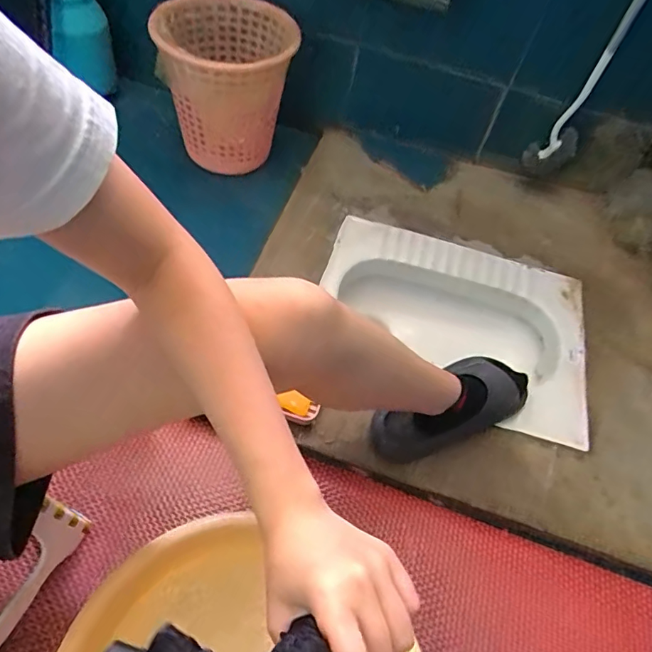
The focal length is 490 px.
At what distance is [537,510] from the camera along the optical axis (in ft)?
2.318

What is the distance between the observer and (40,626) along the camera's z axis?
55.5 cm

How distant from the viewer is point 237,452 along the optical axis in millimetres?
322

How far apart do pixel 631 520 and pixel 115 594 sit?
0.691 m

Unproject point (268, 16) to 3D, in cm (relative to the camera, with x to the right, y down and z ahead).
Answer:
(-11.9, -62.2, 101.5)

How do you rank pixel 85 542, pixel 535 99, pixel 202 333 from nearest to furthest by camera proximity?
pixel 202 333 < pixel 85 542 < pixel 535 99

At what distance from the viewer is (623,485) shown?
73.0 centimetres

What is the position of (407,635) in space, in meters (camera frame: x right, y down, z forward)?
(0.047, 0.182, 0.279)

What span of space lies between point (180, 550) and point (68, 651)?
137mm

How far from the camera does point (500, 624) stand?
2.124ft

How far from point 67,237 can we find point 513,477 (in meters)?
0.677

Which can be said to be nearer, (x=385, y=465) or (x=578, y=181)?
(x=385, y=465)

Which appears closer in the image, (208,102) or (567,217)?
(208,102)

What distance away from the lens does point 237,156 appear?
1068 mm

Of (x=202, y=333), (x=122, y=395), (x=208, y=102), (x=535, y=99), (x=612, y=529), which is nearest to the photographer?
(x=202, y=333)

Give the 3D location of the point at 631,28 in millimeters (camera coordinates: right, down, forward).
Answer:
(544, -531, 933)

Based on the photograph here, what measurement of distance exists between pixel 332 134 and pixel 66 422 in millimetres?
939

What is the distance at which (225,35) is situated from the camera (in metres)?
1.078

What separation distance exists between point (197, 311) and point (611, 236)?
1020mm

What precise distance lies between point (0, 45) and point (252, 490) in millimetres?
269

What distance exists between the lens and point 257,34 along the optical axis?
3.420 ft

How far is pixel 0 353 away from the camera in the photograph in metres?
0.377

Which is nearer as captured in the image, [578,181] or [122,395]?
[122,395]
